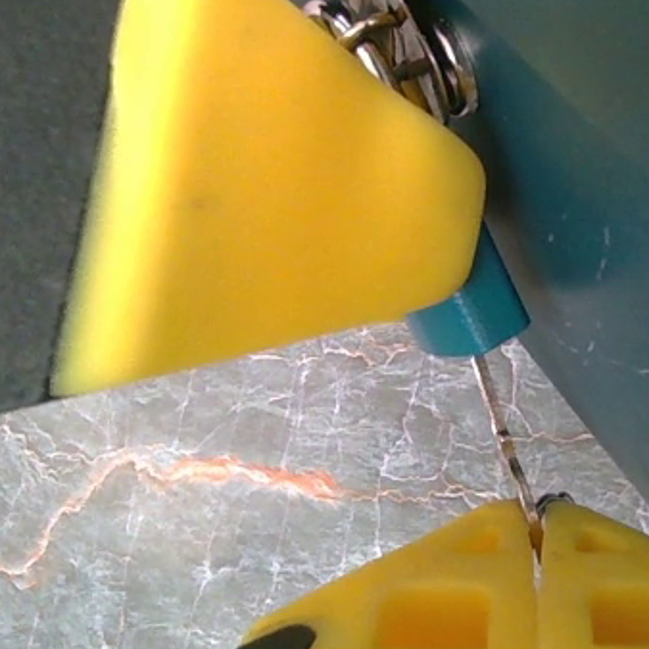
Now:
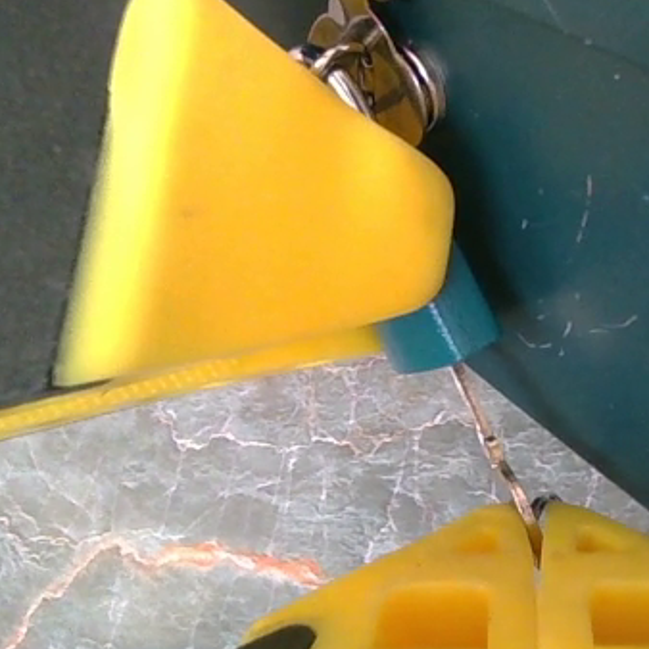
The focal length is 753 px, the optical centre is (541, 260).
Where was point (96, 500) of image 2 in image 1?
[110, 416]
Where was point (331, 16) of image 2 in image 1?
moved
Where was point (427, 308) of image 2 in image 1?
moved
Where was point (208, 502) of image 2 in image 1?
[220, 416]
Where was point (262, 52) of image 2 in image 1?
moved
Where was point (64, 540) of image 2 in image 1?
[80, 456]
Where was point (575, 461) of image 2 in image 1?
hidden
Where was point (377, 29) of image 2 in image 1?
moved
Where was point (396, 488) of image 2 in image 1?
[412, 400]
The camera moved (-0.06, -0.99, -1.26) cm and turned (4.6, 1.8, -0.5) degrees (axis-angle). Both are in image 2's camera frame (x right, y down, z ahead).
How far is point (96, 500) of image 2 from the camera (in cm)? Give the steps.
Match in image 1: (110, 416)
Lens distortion: small
Corrected for the turn = (110, 416) rotated by (-4.6, -1.8, 0.5) degrees = (67, 480)
Disparity in x = 67 − 96 = -29 px
Pixels from centre = 67 − 541 = -474 px
Depth = (focal length × move right − pixels from centre × move ahead) ÷ disparity = (753 × (-0.06) − (-474) × (-1.26)) ÷ (-29) = (-45.18 − 597.24) ÷ (-29) = -642.42 ÷ (-29) = 22.2 cm
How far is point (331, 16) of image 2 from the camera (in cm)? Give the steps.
Match in image 1: it moved, so can't triangulate
Estimated depth ≈ 8.6 cm
